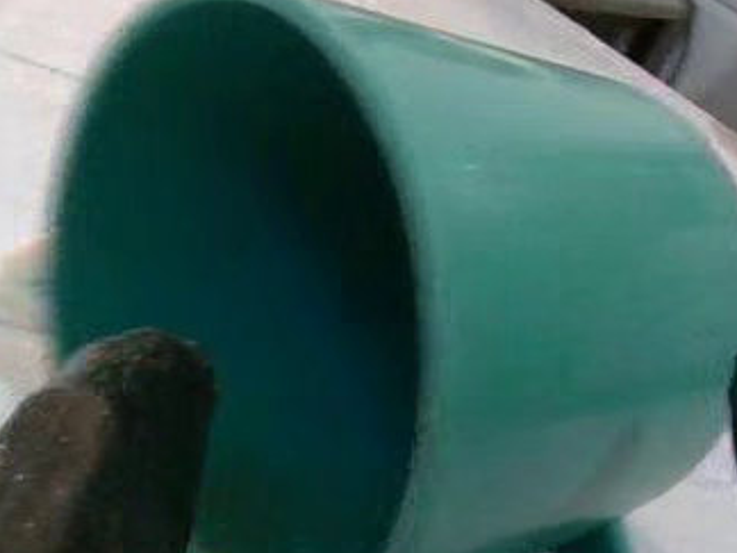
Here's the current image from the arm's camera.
The z-distance from the camera to the mug at (437, 317) is 9.0 cm.
The camera depth at the surface at (588, 342) is 10.5 cm.
Behind the surface at (603, 388), at a greater camera distance, sits the surface at (722, 178), by 3.0 cm.
The camera is separated from the surface at (719, 210) by 13.2 cm.
From the lens, the surface at (96, 78) is about 12.1 cm away.
Of the surface at (537, 26) and the surface at (76, 299), the one in front from the camera's view is the surface at (76, 299).
